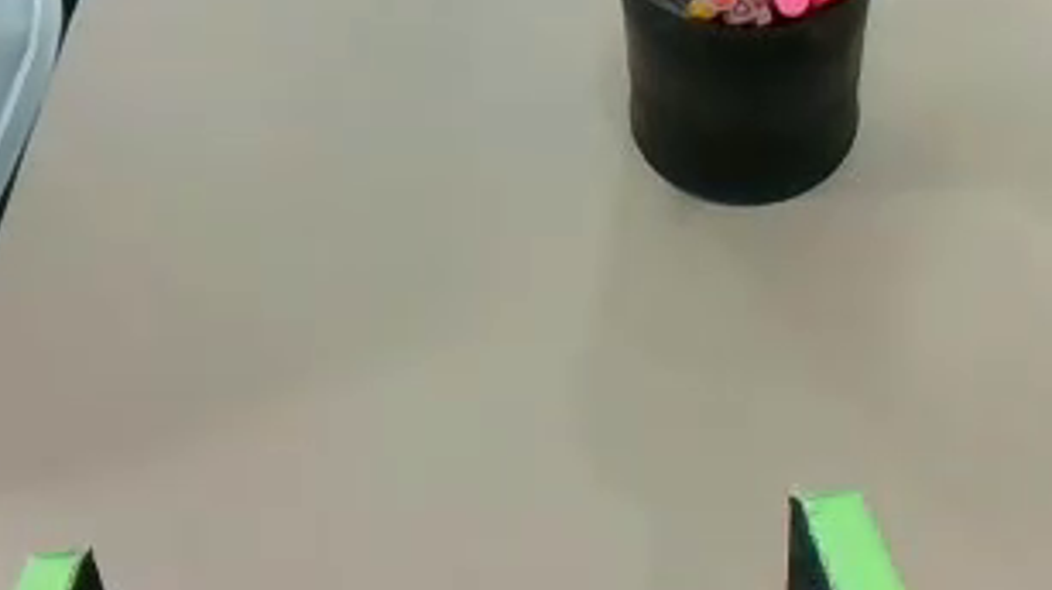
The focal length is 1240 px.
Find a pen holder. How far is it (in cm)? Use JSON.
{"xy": [741, 111], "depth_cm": 37.0}
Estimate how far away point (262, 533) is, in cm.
39.5
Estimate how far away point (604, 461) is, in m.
0.384
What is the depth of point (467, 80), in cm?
46.6
